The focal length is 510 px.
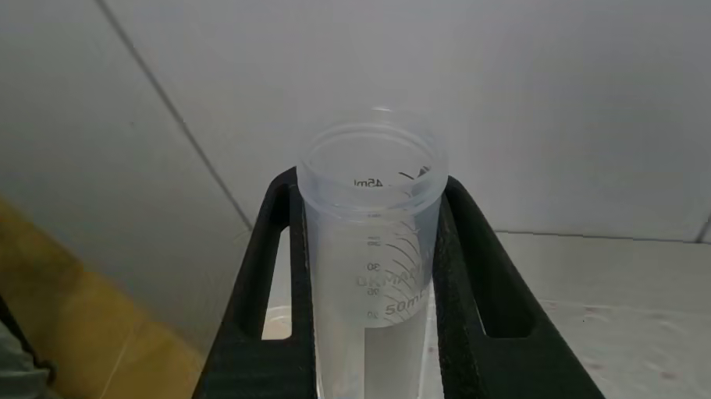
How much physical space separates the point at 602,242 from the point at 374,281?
37.0 cm

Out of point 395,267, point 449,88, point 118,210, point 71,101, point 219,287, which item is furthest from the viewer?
point 219,287

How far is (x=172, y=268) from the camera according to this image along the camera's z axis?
30.88 inches

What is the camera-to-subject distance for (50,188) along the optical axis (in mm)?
672

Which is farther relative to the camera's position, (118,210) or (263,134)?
(118,210)

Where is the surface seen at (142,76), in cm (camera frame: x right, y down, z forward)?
(-18.4, -10.6, 42.3)

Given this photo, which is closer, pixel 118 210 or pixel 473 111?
pixel 473 111

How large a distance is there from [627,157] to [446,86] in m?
0.14

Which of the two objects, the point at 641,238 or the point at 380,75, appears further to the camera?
the point at 641,238

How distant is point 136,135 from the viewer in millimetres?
506

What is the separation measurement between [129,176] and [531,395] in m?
0.59

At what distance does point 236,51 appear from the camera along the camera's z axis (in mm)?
368

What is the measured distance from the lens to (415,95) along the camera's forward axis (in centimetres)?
35.9

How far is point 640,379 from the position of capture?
36.2 centimetres

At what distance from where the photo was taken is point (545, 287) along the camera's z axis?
41.7 cm

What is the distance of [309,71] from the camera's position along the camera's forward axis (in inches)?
14.43

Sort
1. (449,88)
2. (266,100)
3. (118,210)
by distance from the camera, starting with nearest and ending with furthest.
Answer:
(449,88) < (266,100) < (118,210)

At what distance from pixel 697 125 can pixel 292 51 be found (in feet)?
0.88

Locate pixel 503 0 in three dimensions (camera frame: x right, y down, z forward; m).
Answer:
(0.083, -0.113, 0.289)

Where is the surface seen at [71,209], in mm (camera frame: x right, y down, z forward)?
(-413, 14, 707)

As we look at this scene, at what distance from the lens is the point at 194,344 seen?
1178mm

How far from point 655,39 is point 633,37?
12mm

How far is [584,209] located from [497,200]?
6.8 cm
